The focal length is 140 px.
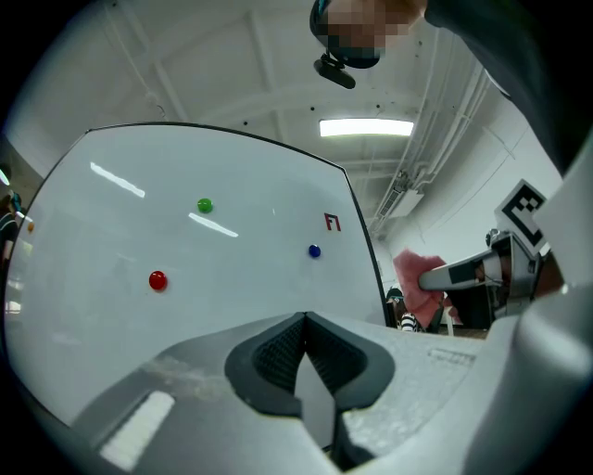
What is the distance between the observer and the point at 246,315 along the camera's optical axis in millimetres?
201

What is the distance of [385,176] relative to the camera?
2435 millimetres

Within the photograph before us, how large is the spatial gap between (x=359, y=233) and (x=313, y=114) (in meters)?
2.325

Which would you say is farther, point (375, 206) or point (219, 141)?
point (375, 206)

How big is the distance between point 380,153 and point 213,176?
3.034 m

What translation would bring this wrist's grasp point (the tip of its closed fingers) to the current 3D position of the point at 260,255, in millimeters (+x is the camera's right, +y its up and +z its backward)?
(-82, 27, -145)

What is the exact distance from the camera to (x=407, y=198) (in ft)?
7.955

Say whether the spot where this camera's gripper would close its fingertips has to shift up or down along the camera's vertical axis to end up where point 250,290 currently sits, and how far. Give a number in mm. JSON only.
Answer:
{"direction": "down", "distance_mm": 29}

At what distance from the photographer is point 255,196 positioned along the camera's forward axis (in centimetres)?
30.8

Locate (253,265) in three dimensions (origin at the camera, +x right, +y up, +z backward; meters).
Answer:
(-0.084, -0.043, -0.240)

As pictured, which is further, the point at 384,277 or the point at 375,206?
the point at 384,277

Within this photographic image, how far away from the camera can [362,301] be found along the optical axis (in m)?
0.315

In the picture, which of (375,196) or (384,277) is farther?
(384,277)

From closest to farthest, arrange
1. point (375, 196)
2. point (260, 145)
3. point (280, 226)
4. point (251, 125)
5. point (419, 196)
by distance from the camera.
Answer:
point (280, 226), point (260, 145), point (251, 125), point (419, 196), point (375, 196)

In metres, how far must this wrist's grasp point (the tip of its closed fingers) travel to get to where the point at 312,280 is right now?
0.173

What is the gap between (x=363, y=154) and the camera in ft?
7.488

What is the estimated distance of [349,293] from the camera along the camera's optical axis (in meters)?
0.308

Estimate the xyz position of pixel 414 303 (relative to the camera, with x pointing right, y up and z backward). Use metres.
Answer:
(0.173, -0.095, -0.169)

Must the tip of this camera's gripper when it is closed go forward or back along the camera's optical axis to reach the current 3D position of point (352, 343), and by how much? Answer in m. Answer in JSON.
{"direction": "back", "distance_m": 0.044}

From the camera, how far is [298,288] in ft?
0.852

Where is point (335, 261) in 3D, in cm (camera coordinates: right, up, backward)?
(8.4, -4.7, -32.9)

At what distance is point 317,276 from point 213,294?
197mm

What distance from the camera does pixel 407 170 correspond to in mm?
2183

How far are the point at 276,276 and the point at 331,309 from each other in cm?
13.3

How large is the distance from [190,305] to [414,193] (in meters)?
3.411

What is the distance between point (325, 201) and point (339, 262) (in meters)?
0.188

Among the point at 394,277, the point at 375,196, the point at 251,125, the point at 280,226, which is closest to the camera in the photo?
the point at 280,226
